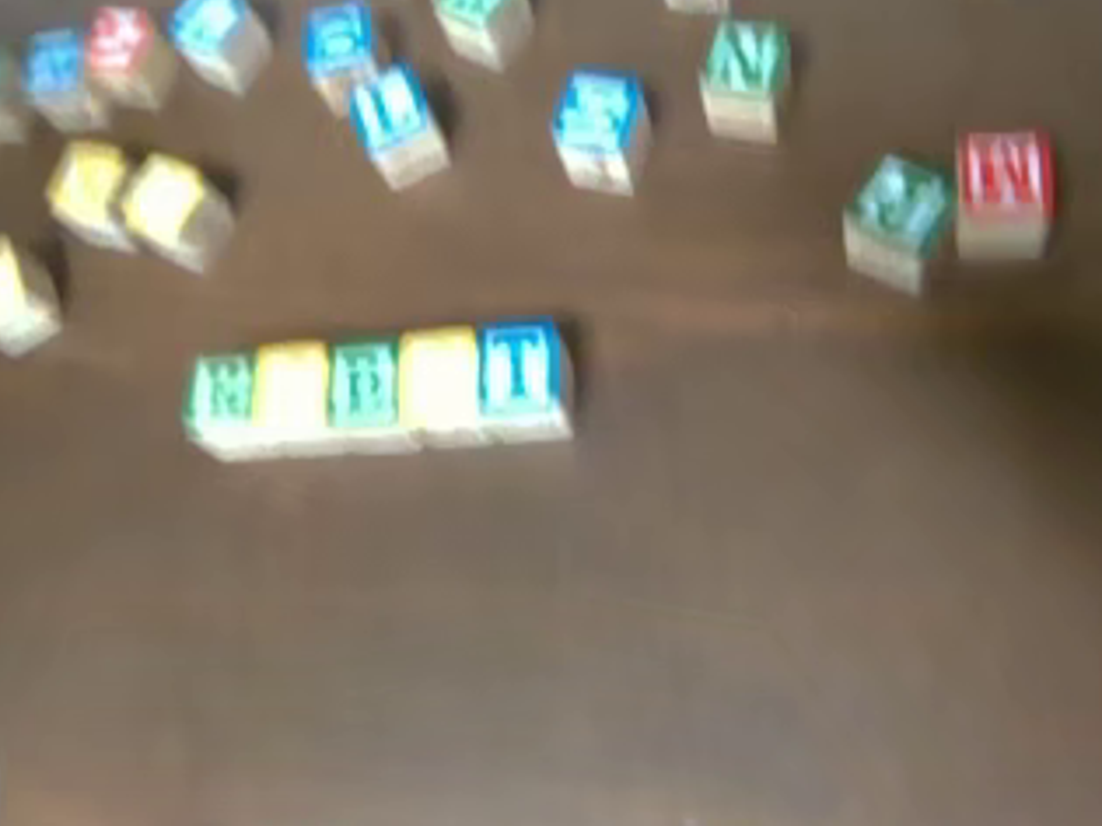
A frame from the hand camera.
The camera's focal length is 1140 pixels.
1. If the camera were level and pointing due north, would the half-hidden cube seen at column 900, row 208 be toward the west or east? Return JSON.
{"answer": "east"}
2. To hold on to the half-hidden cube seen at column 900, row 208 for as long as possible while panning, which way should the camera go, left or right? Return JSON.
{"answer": "right"}
